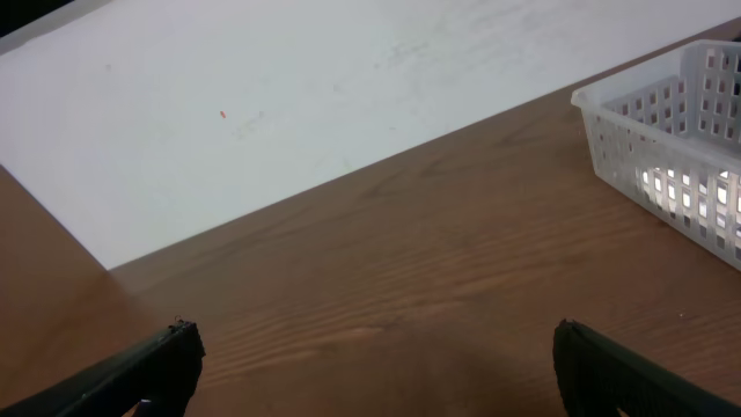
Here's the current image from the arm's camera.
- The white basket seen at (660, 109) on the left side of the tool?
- No.
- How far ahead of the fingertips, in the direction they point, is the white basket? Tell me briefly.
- 291 mm.
